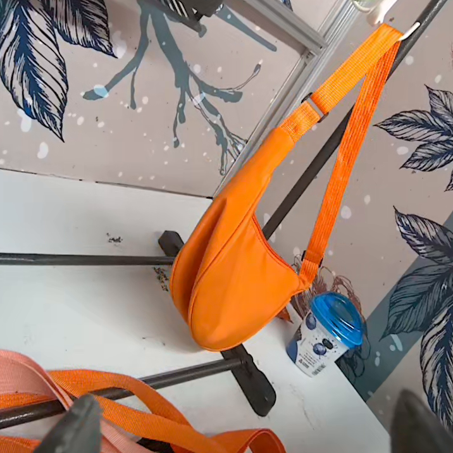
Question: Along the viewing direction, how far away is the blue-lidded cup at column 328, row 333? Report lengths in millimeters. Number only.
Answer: 662

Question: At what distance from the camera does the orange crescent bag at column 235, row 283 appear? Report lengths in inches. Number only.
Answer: 19.2

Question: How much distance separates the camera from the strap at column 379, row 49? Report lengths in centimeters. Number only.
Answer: 46.7

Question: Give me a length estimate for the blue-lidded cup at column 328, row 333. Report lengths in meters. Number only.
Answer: 0.132

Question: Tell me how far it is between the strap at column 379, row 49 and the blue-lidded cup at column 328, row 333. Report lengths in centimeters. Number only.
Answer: 41.2

